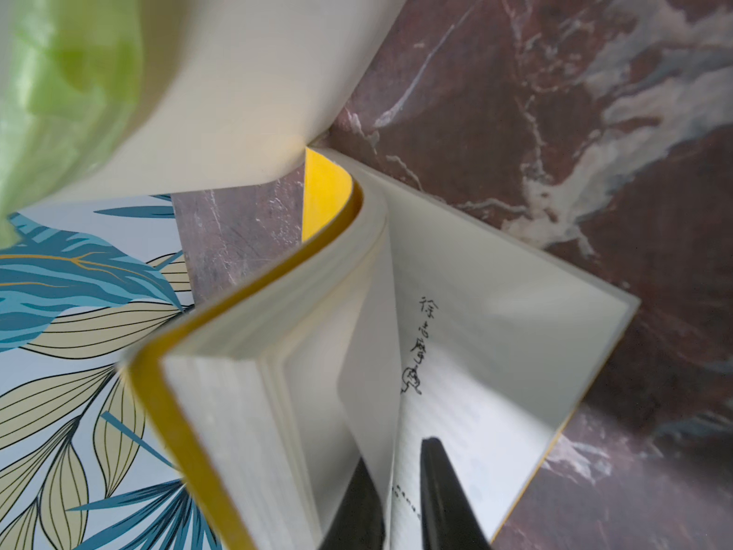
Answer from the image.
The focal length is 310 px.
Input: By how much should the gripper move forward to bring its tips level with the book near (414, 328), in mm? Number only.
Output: 47
